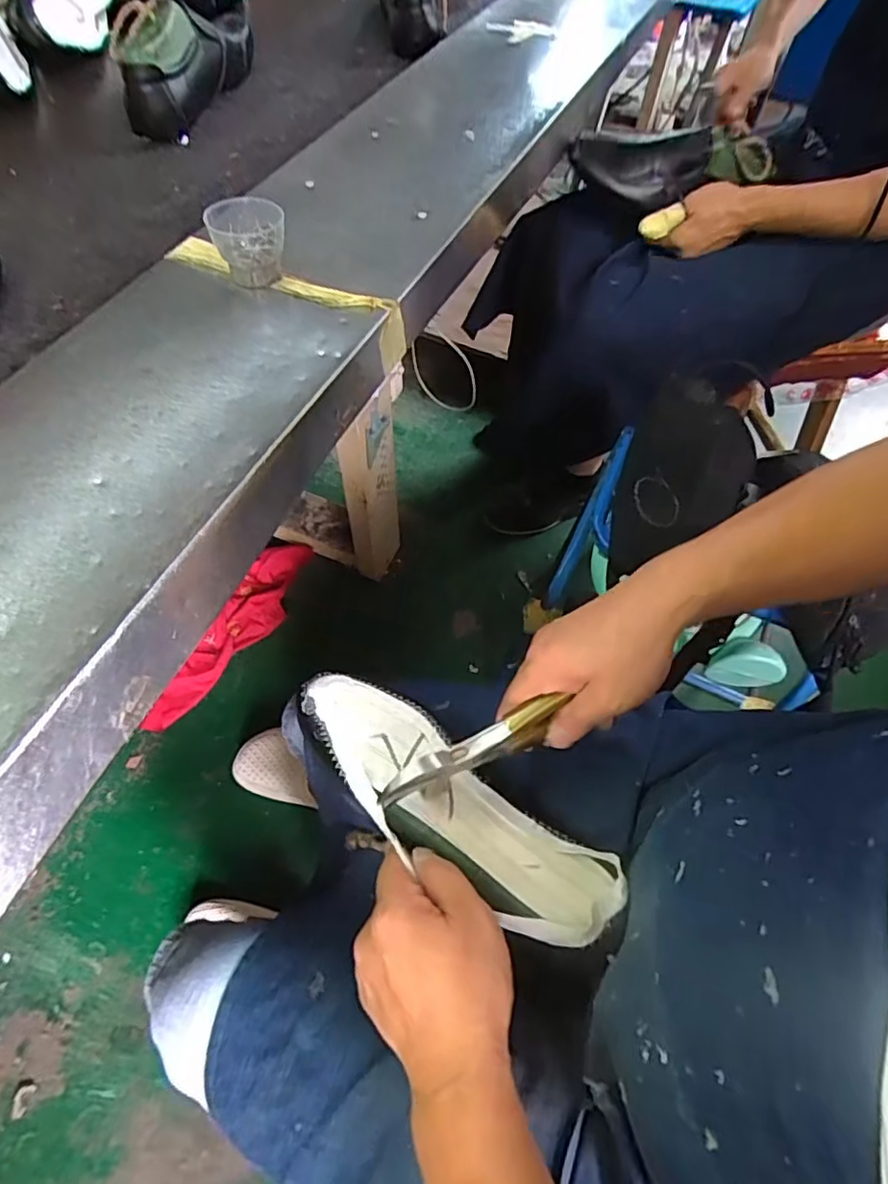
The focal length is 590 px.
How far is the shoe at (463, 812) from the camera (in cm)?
39.5
